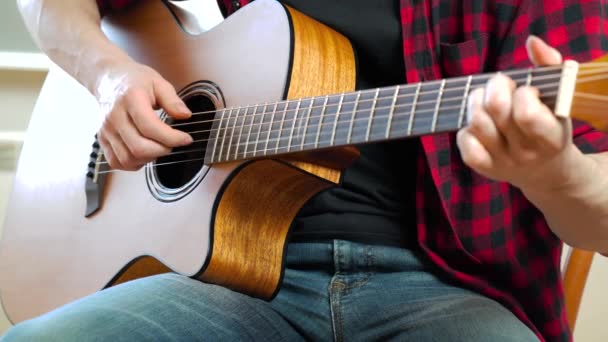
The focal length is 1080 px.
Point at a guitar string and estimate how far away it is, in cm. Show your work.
Pixel: (244, 156)
Endpoints: (103, 171), (439, 126)
Apparent size = sqrt((439 - 103)^2 + (171 - 126)^2) = 339 px
True size ≈ 30.6 cm
Distance = focal length * true size / apparent size = 1080 * 30.6 / 339 = 97.5 cm
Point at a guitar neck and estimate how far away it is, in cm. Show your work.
Pixel: (358, 117)
Endpoints: (208, 144), (559, 81)
Apparent size = sqrt((559 - 208)^2 + (144 - 81)^2) = 357 px
True size ≈ 31.3 cm
Distance = focal length * true size / apparent size = 1080 * 31.3 / 357 = 94.7 cm
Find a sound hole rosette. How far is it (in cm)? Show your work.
Pixel: (184, 167)
Endpoints: (164, 201), (212, 82)
Apparent size = sqrt((212 - 164)^2 + (201 - 82)^2) = 128 px
True size ≈ 13.6 cm
Distance = focal length * true size / apparent size = 1080 * 13.6 / 128 = 114.8 cm
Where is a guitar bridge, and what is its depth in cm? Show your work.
Pixel: (95, 179)
Endpoints: (90, 215), (96, 134)
Apparent size = sqrt((96 - 90)^2 + (215 - 134)^2) = 81 px
True size ≈ 9.3 cm
Distance = focal length * true size / apparent size = 1080 * 9.3 / 81 = 124.0 cm
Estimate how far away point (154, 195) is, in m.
1.144
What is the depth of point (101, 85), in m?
1.195
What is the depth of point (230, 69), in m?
1.111
